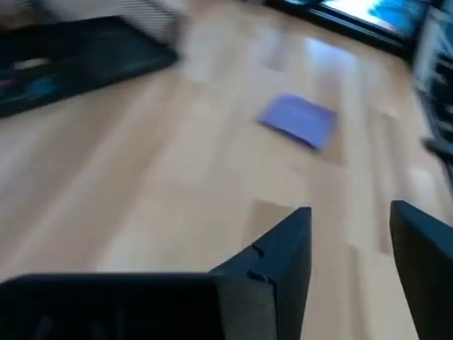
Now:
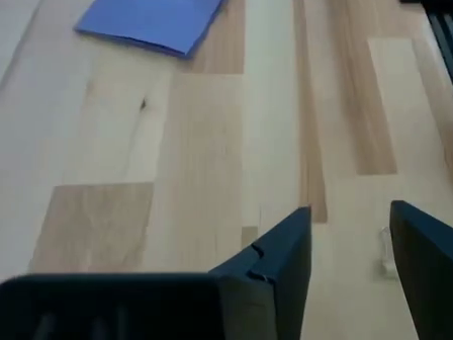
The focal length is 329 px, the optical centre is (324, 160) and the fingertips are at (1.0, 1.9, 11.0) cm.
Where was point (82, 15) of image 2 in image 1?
[258, 113]
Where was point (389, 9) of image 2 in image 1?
[418, 152]
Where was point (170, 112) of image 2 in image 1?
[309, 176]
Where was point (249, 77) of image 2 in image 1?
[349, 171]
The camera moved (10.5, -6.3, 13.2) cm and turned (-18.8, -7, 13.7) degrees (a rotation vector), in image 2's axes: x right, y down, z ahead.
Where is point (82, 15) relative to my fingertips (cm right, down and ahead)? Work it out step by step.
In image 1: (258, 113)
Lens distortion: small
Without the rotation = (258, 113) rotated by (18.8, 7, -13.7) degrees = (271, 11)
Parallax in x = 271 − 82 = 189 px
Pixels from centre = 271 − 324 = -53 px
Depth = (focal length × move right − pixels from centre × move ahead) ÷ parallax = (329 × 10.5 − (-53) × 13.2) ÷ 189 = (3454.5 − (-699.6)) ÷ 189 = 4154.1 ÷ 189 = 22.0 cm
Right of the camera ≈ -16.5 cm
Down from the camera ≈ -9.9 cm
Offset = (right, down, depth) − fingertips = (-16.5, -9.9, 22.0) − (1.0, 1.9, 11.0) = (-17.5, -11.8, 11.0) cm
If I closed now, would that point be between the fingertips? no
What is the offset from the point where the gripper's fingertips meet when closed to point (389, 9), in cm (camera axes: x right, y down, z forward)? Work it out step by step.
In image 1: (418, 152)
Lens distortion: small
Without the rotation = (418, 152) rotated by (18.8, 7, -13.7) degrees = (454, 6)
Parallax in x = 454 − 389 = 65 px
Pixels from centre = 454 − 324 = 130 px
Depth = (focal length × move right − pixels from centre × move ahead) ÷ parallax = (329 × 10.5 − 130 × 13.2) ÷ 65 = (3454.5 − 1716) ÷ 65 = 1738.5 ÷ 65 = 26.7 cm
Right of the camera = (x − centre x) × depth ÷ focal length = (389 − 324) × 26.7 ÷ 329 = 5.3 cm
Down from the camera = (y − centre y) × depth ÷ focal length = (9 − 160) × 26.7 ÷ 329 = -12.3 cm
Offset = (right, down, depth) − fingertips = (5.3, -12.3, 26.7) − (1.0, 1.9, 11.0) = (4.3, -14.2, 15.7) cm
If I closed now, would that point be between the fingertips? no
